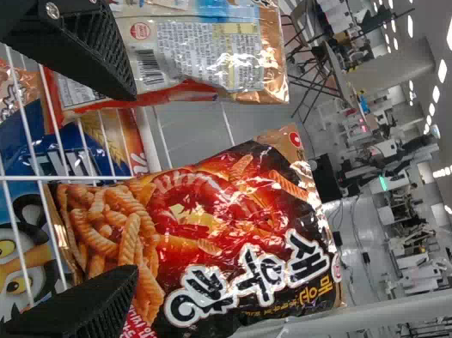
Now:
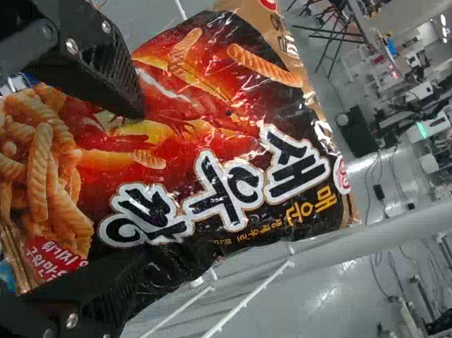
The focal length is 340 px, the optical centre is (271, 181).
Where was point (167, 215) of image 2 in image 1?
[220, 291]
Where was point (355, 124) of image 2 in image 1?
[322, 170]
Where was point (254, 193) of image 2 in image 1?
[279, 278]
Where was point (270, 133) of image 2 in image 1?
[292, 235]
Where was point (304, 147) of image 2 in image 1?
[314, 247]
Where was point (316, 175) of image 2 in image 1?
[320, 267]
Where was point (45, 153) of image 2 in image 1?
[134, 237]
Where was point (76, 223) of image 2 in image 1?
[152, 293]
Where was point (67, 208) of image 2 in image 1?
[148, 280]
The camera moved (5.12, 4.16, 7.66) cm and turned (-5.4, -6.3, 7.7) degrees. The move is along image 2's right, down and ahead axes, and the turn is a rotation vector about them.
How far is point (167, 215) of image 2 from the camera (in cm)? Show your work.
Match in image 1: (220, 291)
Lens distortion: small
With the camera's turn undone = (220, 291) rotated by (5.4, 6.3, -7.7) degrees = (271, 259)
Disparity in x = 271 − 167 = 104 px
Pixels from centre = 271 − 271 = 0 px
Depth = (focal length × move right − pixels from centre × move ahead) / disparity = (340 × 5.12 − 0 × 7.66) / 104 = (1740.8 − 0) / 104 = 1740.8 / 104 = 16.7 cm
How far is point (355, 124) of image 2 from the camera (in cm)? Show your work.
Match in image 1: (322, 170)
Lens distortion: small
With the camera's turn undone = (322, 170) rotated by (5.4, 6.3, -7.7) degrees = (357, 128)
Disparity in y = 128 − 124 = 4 px, too small to triangulate
Depth by eye ≈ 381.0 cm
